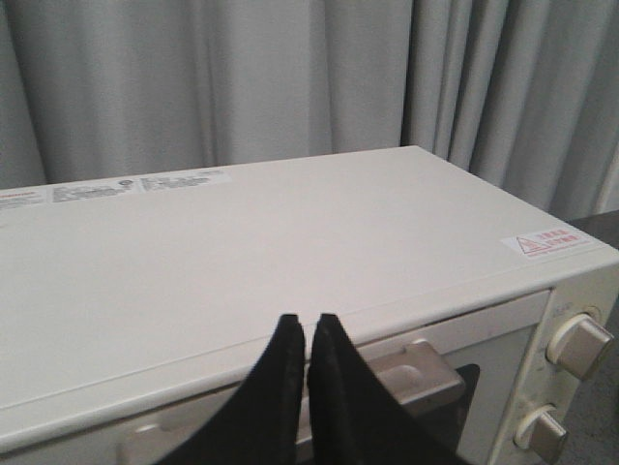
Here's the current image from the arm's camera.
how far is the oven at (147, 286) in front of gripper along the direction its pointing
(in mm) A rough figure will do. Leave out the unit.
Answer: 95
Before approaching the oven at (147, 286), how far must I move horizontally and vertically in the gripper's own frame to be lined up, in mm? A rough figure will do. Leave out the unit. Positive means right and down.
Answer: [-72, 35]
